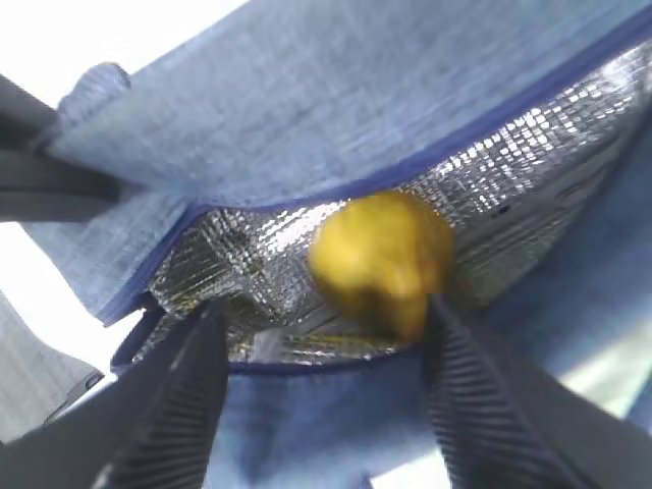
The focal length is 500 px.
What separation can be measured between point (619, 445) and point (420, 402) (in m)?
0.084

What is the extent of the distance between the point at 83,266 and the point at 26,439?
11.8cm

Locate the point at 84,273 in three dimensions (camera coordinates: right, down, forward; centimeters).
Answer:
(-8.5, 1.7, 17.6)

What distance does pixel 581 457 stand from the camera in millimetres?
61

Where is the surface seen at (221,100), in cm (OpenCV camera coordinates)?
(-2.8, -3.3, 13.3)

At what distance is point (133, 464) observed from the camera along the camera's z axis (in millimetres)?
63

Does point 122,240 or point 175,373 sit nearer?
point 175,373

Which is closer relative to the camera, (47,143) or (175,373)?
(175,373)

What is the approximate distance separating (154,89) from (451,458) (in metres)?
0.113

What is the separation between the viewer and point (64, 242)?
17.2 centimetres

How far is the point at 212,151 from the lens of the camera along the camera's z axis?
0.467 feet

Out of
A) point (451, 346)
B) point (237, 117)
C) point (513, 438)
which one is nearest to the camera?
point (513, 438)

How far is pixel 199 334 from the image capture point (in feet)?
0.318

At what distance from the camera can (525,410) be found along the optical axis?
73mm

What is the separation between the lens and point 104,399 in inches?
3.02

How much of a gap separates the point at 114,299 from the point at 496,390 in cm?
14.1

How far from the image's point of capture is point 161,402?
3.00 inches
